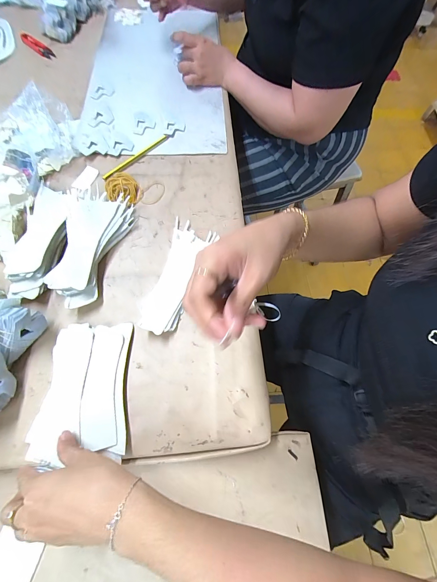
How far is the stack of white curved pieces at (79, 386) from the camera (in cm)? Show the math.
Opposite edges: (60, 330), (60, 467)
Actual size across the view ~ 17.4 cm
Apparent size = 467 - 330 = 137 px
Focal length ~ 270 px
Depth = focal length * actual size / apparent size = 270 * 17.4 / 137 = 34.3 cm
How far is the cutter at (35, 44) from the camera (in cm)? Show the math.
Opposite edges: (20, 32), (54, 58)
Actual size across the view ~ 10.2 cm
Apparent size = sqrt((54 - 20)**2 + (58 - 32)**2) = 43 px
Depth = focal length * actual size / apparent size = 270 * 10.2 / 43 = 64.0 cm
